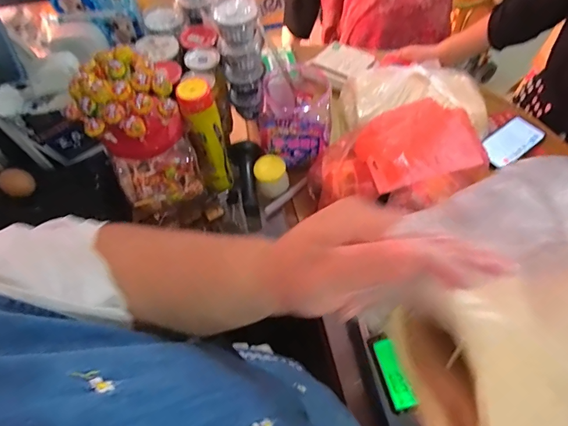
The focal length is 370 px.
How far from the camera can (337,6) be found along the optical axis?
127.1cm

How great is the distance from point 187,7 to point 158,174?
0.372 meters

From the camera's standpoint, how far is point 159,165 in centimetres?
69.7

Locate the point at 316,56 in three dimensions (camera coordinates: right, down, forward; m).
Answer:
(0.085, -0.392, 0.941)

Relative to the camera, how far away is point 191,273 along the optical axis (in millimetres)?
299

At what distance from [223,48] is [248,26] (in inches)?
2.59

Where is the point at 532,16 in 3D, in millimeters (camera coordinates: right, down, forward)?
(526, -413, 778)

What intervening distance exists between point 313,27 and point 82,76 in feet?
5.638

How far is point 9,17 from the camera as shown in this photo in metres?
0.879

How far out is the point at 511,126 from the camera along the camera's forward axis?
2.629 feet

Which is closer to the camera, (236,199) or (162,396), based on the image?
(162,396)

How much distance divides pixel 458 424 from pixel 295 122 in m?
0.602

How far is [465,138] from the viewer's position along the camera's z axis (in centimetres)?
63.9

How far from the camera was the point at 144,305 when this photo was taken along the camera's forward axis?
0.982 ft

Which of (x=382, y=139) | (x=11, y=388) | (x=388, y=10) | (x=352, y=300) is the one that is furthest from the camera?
(x=388, y=10)

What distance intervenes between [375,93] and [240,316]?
639 mm

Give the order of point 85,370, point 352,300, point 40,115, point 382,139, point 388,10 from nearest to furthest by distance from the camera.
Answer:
point 85,370 → point 352,300 → point 40,115 → point 382,139 → point 388,10

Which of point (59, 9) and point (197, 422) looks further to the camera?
point (59, 9)

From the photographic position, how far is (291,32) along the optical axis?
1944mm

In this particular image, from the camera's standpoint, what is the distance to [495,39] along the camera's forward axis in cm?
83.8

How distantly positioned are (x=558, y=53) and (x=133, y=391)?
974mm

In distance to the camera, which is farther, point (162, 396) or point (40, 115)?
point (40, 115)

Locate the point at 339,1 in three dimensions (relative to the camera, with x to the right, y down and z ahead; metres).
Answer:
(0.189, -0.708, 1.260)
